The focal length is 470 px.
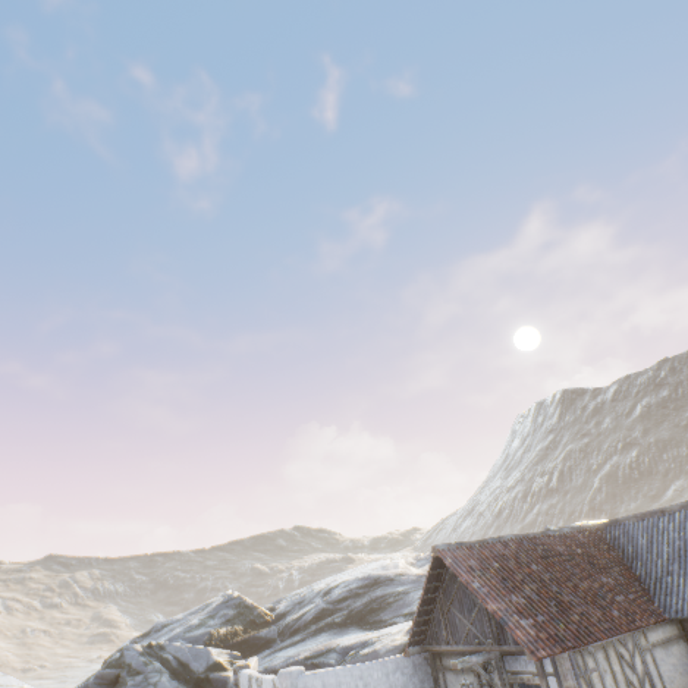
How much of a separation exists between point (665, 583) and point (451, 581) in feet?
21.3

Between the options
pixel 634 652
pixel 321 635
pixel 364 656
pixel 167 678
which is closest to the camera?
pixel 634 652

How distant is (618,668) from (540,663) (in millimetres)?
2104

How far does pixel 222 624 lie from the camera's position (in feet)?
89.2

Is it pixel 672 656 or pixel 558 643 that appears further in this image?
pixel 672 656

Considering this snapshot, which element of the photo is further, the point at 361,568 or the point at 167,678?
the point at 361,568

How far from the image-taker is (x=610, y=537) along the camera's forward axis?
54.5 ft

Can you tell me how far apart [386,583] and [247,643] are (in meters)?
9.36

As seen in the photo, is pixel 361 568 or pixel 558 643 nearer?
pixel 558 643

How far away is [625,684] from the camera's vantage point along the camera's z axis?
11229mm

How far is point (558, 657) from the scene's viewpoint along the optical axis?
35.9 feet

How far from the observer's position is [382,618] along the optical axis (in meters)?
26.3

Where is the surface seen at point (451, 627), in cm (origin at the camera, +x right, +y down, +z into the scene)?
(341, 906, 1404)

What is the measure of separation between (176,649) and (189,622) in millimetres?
4928

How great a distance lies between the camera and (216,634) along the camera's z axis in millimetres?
26324

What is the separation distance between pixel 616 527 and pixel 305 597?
22.6m

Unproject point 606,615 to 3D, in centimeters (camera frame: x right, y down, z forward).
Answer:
(741, 771, 1240)

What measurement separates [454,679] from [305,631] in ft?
50.8

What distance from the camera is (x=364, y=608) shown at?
27648mm

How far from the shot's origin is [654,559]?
14.4 m

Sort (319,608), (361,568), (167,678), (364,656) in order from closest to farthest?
(364,656)
(167,678)
(319,608)
(361,568)

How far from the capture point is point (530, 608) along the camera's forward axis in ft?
39.7

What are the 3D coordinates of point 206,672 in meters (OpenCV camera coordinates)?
(-6.44, 15.50, 20.77)
